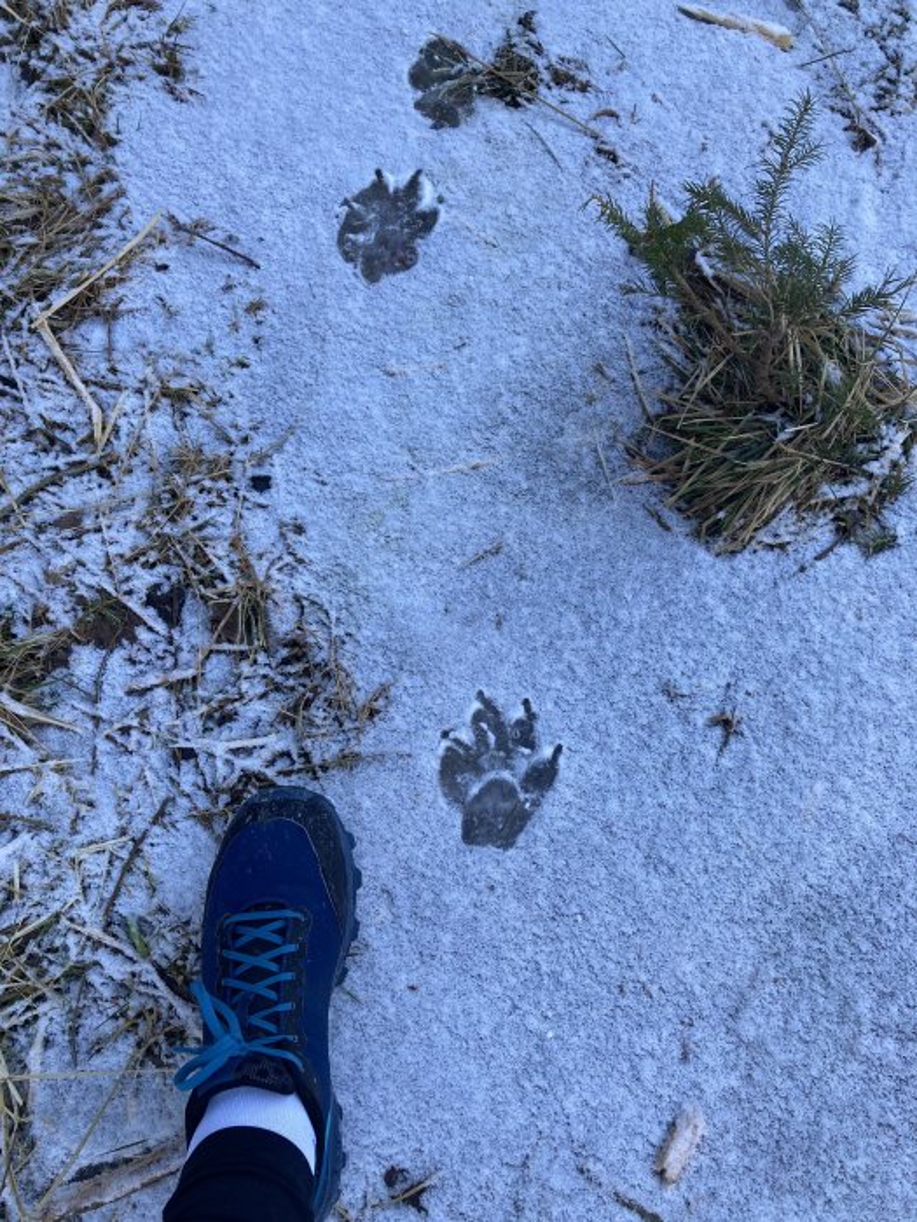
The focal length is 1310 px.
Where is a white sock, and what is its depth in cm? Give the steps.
Position in the image: (259, 1118)
Opposite edges: (206, 1111), (311, 1125)
Apparent size = sqrt((311 - 206)^2 + (1125 - 1111)^2) = 106 px
Real size: about 6.5 cm
Depth = focal length * real size / apparent size = 1310 * 6.5 / 106 = 80.3 cm
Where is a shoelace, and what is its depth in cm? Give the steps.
Position in the image: (238, 985)
Opposite edges: (191, 1090), (278, 908)
Apparent size = sqrt((278 - 191)^2 + (1090 - 908)^2) = 202 px
Real size: about 12.9 cm
Depth = focal length * real size / apparent size = 1310 * 12.9 / 202 = 83.7 cm
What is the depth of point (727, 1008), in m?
0.84
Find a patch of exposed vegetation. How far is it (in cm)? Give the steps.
Position in the image: (771, 360)
Opposite edges: (718, 182), (837, 538)
Apparent size = sqrt((837 - 718)^2 + (538 - 182)^2) = 375 px
Real size: about 25.4 cm
Depth = focal length * real size / apparent size = 1310 * 25.4 / 375 = 88.7 cm
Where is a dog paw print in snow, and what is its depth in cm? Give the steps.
Position in the image: (496, 774)
Opposite edges: (493, 702), (493, 847)
Apparent size = 847 - 702 = 145 px
Real size: about 9.6 cm
Depth = focal length * real size / apparent size = 1310 * 9.6 / 145 = 86.7 cm
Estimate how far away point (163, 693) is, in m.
0.87
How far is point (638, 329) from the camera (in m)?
0.93
